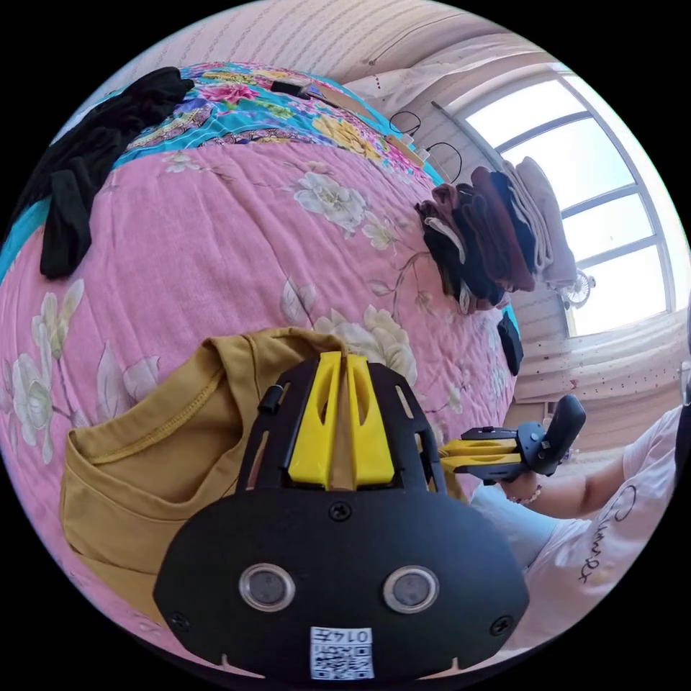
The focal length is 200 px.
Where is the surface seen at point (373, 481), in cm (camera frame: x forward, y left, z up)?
(5.9, -0.8, -4.3)

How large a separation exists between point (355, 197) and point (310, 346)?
0.829ft

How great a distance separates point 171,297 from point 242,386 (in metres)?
0.09

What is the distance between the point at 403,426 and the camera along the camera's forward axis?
7.7 centimetres

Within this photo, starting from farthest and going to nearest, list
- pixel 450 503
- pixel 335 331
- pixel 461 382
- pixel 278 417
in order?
pixel 461 382 → pixel 335 331 → pixel 278 417 → pixel 450 503

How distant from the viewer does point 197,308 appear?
13.1 cm

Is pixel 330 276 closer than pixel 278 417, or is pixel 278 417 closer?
pixel 278 417

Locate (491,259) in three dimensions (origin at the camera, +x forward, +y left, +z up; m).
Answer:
(0.318, -0.285, 0.183)

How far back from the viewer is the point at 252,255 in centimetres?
16.2

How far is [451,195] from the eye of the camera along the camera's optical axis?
1.083 feet

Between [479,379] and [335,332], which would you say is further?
[479,379]

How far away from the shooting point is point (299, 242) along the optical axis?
192mm

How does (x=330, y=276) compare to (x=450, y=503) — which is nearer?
(x=450, y=503)

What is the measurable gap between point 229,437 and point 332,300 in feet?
0.53

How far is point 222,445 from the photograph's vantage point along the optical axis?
126 millimetres

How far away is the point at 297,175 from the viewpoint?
210 millimetres

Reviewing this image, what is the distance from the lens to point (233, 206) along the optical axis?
0.15 m

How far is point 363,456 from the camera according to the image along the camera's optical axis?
0.216 feet

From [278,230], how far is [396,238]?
0.658 feet

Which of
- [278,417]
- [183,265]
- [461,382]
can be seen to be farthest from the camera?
[461,382]

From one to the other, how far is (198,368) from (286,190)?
0.735ft

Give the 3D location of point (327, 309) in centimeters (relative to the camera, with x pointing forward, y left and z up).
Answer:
(20.3, 2.2, 4.4)

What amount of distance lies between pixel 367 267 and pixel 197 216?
0.663ft
